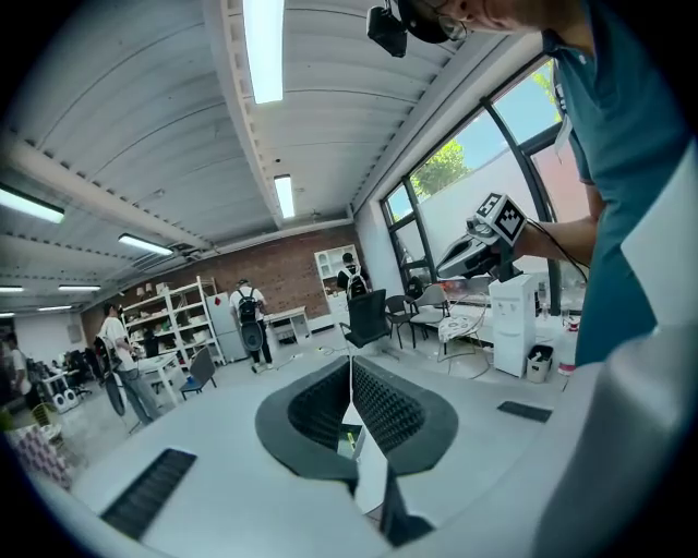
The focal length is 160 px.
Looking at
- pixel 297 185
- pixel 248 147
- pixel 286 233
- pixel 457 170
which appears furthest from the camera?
pixel 286 233

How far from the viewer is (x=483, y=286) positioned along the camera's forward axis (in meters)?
6.312

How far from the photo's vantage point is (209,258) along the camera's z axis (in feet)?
34.870

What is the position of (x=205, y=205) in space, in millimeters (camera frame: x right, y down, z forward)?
(-7534, -3527, 6331)

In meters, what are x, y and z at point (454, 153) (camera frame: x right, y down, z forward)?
(4.279, -5.152, 5.355)

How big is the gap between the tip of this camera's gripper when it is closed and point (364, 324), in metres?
6.161

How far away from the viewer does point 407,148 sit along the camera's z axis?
6.171m

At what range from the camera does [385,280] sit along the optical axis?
474.84 inches

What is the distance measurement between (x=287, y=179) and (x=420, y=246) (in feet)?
25.565

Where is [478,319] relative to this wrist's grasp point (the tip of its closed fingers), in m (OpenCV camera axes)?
(3.921, 1.385, 4.222)

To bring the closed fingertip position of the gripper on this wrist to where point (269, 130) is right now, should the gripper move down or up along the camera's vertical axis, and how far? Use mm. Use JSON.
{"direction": "up", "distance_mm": 4908}

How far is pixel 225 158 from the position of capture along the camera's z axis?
4354 millimetres

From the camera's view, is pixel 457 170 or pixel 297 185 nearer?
pixel 457 170

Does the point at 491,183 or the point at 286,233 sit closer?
the point at 491,183

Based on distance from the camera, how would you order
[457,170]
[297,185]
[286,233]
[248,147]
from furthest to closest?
[286,233] → [297,185] → [457,170] → [248,147]

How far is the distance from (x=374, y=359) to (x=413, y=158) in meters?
9.474

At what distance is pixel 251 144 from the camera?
3.866 m

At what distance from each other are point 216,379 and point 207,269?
27.682 feet

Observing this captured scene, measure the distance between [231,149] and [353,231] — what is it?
35.017 ft

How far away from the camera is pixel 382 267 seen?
1197.4cm

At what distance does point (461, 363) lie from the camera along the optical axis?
4.698 meters

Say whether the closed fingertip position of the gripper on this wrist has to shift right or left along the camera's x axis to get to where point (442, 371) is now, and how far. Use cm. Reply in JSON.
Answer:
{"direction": "right", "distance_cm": 304.4}

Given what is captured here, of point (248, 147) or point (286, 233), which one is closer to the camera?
point (248, 147)

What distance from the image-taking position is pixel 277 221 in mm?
10493

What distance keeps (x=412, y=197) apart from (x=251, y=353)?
12.156 meters

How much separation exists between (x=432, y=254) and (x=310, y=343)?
9.398 meters

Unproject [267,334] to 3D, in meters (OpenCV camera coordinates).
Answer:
(-5.673, 3.982, 9.820)
